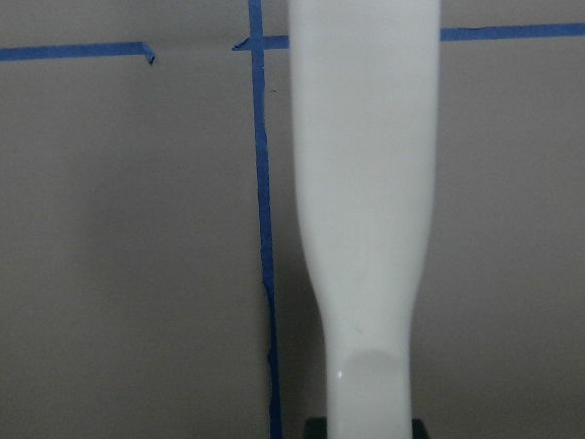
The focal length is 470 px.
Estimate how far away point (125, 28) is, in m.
0.367
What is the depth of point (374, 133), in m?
0.135
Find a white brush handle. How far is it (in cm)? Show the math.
Location: (365, 29)
Opposite edges: (297, 195), (432, 195)
Size in the image = 432 - 297 = 135 px
Physical size: about 4.2 cm
Distance from the camera = focal length * physical size / size in the image = 470 * 4.2 / 135 = 14.6 cm
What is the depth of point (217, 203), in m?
0.383
